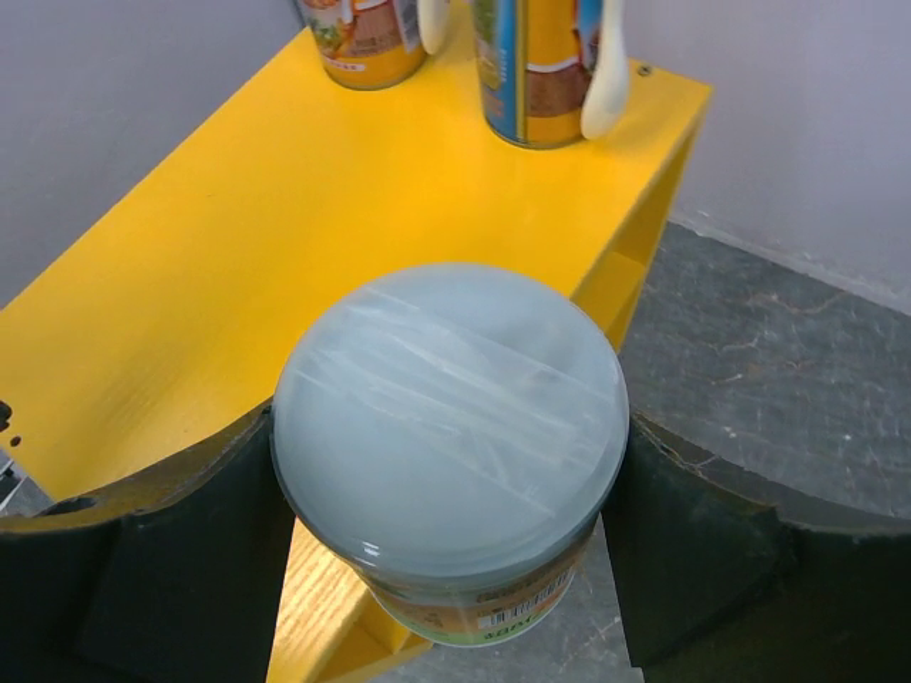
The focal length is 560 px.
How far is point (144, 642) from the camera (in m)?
0.07
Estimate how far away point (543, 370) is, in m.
0.12
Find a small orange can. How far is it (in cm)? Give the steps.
Pixel: (375, 43)
Endpoints: (316, 44), (439, 44)
Size in pixels = 439 - 316 = 123 px
Actual size ≈ 6.6 cm
Distance = focal length · actual size / size in pixels = 560 · 6.6 / 123 = 30.0 cm
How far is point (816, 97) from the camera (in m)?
0.46
